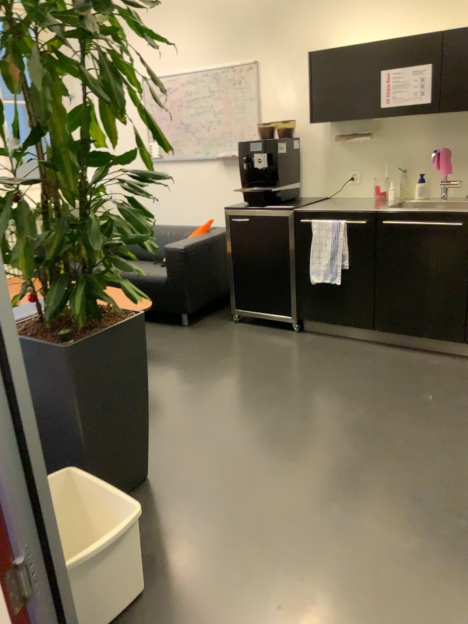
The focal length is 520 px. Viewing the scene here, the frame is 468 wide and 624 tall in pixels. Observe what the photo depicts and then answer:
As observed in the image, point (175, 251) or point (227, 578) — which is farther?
point (175, 251)

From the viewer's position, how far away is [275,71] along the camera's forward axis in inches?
154

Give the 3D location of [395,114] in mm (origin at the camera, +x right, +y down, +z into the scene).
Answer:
(1000, -1177, 3207)

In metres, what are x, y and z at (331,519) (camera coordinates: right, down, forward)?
(0.36, 0.79, 1.92)

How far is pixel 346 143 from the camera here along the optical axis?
3766mm

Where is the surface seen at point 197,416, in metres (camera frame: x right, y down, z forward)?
(-0.19, 0.59, 2.72)

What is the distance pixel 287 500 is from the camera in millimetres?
2043

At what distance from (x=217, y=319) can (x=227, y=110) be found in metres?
1.71

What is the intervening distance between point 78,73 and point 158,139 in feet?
1.05

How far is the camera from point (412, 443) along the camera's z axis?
2.35 metres

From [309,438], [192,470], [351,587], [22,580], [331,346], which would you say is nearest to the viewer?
[22,580]

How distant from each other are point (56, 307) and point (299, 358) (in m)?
1.96

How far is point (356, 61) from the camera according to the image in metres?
3.24

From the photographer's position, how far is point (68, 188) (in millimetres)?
1696

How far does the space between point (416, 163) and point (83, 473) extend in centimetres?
289

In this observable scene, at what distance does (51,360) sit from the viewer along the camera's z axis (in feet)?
5.80

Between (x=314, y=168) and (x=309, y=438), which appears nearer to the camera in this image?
(x=309, y=438)

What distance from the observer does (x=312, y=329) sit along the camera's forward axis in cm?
373

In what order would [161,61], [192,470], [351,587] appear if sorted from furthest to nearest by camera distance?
[161,61] > [192,470] > [351,587]

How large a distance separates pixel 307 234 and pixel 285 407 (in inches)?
49.2

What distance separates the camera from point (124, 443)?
6.80 ft

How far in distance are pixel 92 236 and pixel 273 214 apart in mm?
2025

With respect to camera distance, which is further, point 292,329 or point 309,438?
point 292,329
